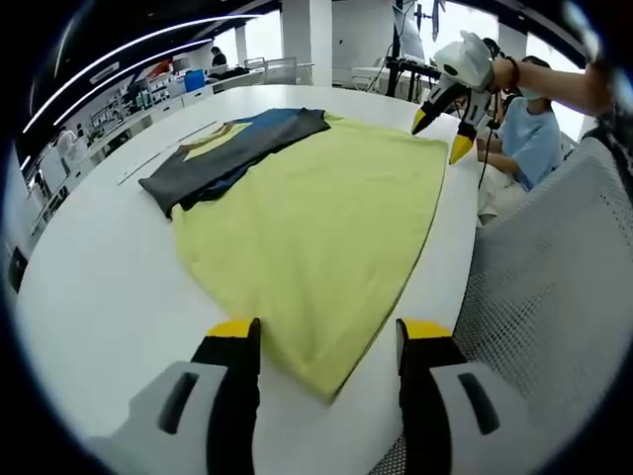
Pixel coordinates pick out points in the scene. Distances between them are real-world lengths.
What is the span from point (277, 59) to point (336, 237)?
311.8cm

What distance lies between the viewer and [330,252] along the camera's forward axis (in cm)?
15.8

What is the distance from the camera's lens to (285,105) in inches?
18.27

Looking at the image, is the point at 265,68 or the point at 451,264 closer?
the point at 451,264

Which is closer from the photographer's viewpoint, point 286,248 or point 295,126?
point 286,248

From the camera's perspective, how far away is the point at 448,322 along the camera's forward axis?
0.117 metres

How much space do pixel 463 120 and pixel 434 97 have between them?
2.68 inches

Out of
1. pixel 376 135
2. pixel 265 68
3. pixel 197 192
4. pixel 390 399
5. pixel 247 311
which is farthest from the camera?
pixel 265 68

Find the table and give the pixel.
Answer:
(99, 287)

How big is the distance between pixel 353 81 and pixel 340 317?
10.536 ft

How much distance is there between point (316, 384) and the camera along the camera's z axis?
96 mm

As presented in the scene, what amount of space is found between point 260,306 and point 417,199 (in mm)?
178

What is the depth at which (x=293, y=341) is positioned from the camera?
113mm

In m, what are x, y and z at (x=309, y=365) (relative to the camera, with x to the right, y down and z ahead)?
(-0.010, 0.077, 0.103)

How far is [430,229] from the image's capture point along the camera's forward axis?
17.4 centimetres

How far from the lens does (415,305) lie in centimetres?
12.8

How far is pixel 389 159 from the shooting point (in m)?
0.254

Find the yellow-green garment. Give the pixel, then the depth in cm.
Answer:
(316, 228), 17.5 cm

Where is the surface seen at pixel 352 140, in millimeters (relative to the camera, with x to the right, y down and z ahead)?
(41, -140, 294)
